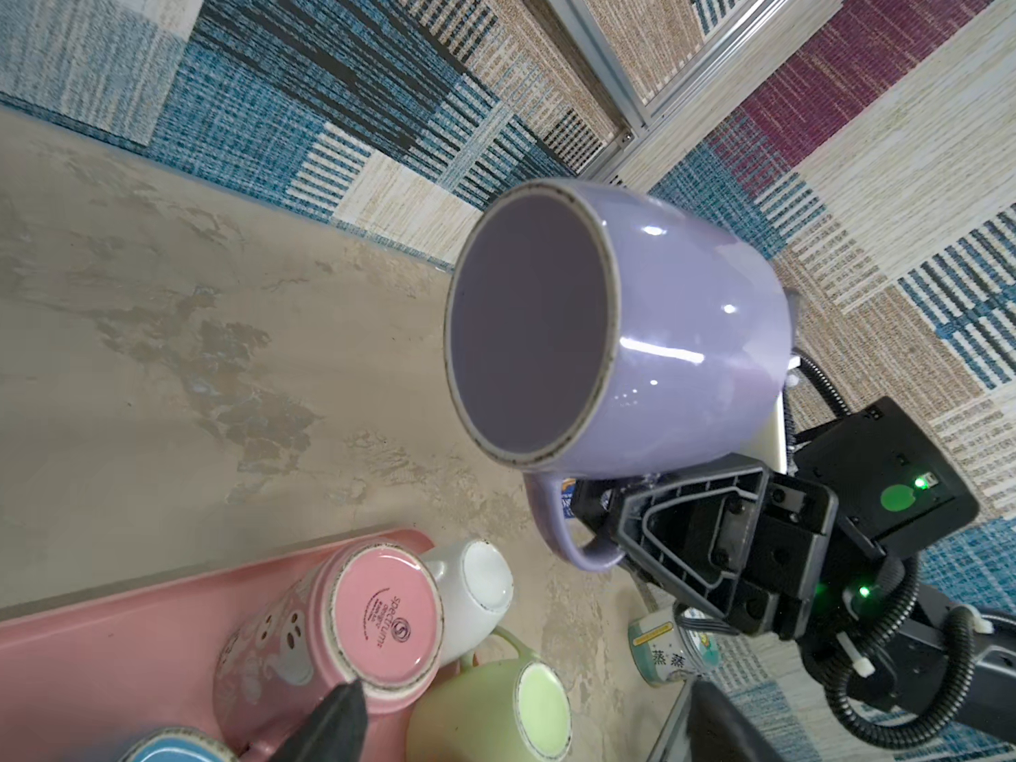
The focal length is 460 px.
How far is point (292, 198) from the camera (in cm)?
59.4
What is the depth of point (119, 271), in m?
0.368
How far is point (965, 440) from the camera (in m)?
0.559
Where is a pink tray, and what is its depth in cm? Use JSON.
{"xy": [20, 690], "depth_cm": 22.0}
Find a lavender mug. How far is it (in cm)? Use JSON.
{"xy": [619, 321], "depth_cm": 10.8}
